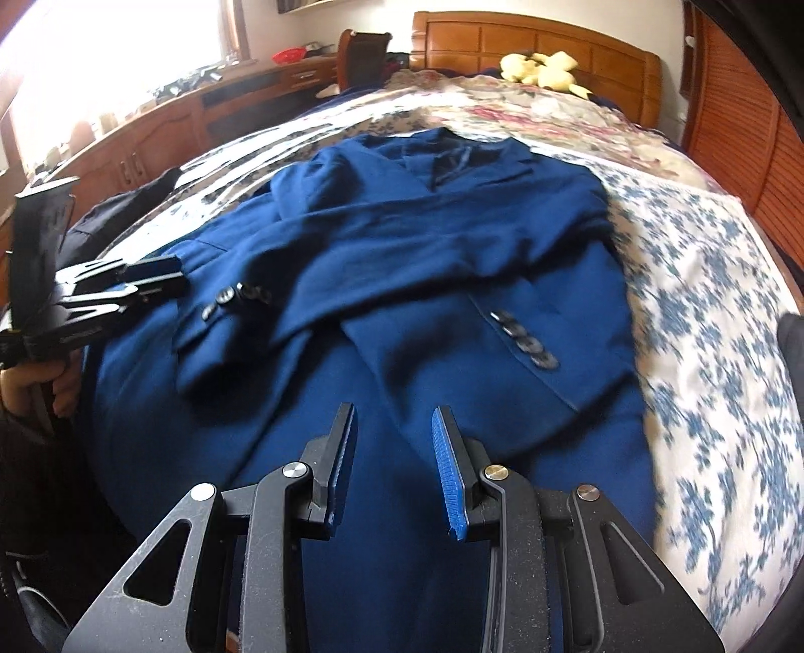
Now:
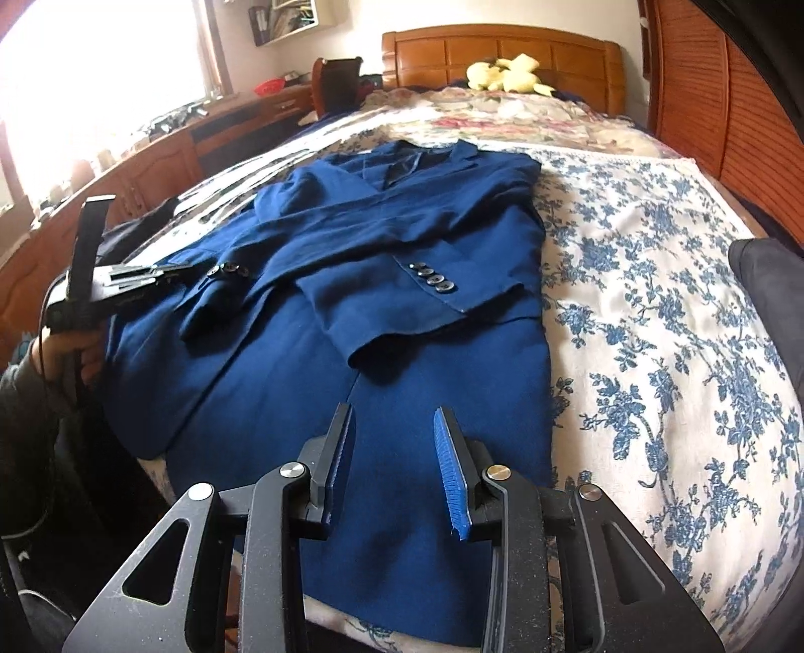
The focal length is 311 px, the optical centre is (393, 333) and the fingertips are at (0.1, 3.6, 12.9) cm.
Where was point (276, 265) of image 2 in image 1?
[311, 290]
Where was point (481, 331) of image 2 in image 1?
[591, 434]
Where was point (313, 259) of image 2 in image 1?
[365, 290]
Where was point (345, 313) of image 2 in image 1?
[427, 397]
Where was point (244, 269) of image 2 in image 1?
[266, 293]
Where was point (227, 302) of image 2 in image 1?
[244, 342]
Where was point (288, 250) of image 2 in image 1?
[325, 268]
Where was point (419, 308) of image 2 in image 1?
[522, 397]
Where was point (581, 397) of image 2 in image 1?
[670, 509]
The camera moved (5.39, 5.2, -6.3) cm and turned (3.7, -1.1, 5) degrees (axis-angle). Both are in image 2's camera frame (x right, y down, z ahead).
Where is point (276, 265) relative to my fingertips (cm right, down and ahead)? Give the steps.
Same point in image 1: (311, 290)
Lens distortion: too large to triangulate
Depth: about 25.9 cm
Right of the camera: about -10.5 cm
Down from the camera: about -6.1 cm
Offset = (right, down, depth) - fingertips = (-10.5, -6.1, 25.9) - (0.1, 3.6, 12.9) = (-10.6, -9.7, 13.0) cm
Between the fingers? no
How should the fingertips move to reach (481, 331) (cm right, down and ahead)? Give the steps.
Same point in image 1: (591, 434)
Lens distortion: too large to triangulate
Depth: about 18.7 cm
Right of the camera = (x - centre x) * depth / focal length = (481 - 393) * 18.7 / 311 = 5.3 cm
Down from the camera = (y - centre y) * depth / focal length = (331 - 333) * 18.7 / 311 = -0.1 cm
Offset = (right, down, depth) - fingertips = (5.3, -0.1, 18.7) - (0.1, 3.6, 12.9) = (5.2, -3.7, 5.8) cm
Between the fingers? no
